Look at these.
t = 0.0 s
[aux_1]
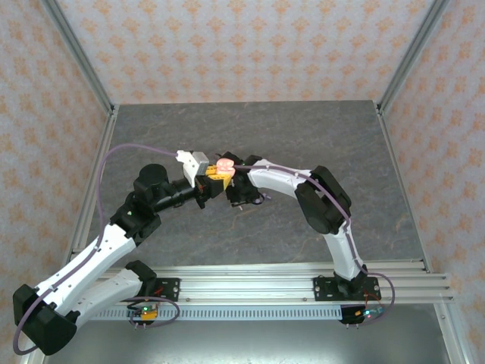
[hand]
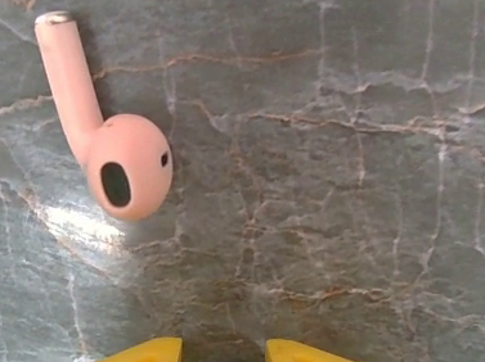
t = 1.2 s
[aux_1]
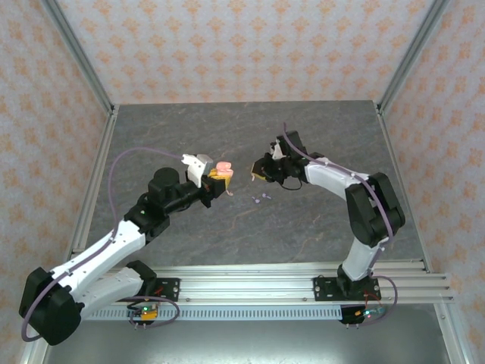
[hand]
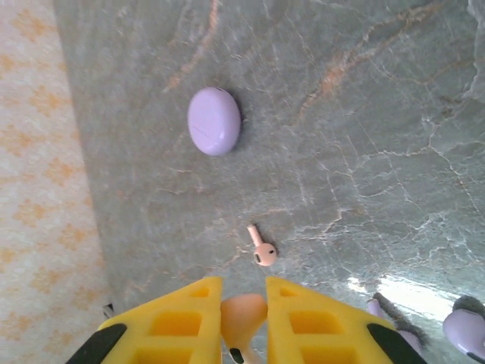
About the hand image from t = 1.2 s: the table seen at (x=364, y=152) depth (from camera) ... 151 mm
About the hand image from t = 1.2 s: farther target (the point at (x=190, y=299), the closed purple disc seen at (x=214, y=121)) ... the closed purple disc seen at (x=214, y=121)
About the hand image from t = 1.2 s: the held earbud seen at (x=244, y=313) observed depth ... 90 mm
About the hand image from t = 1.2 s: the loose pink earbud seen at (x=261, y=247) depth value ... 209 mm
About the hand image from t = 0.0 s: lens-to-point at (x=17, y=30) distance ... 77 mm
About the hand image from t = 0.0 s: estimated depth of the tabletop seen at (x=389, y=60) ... 74 mm
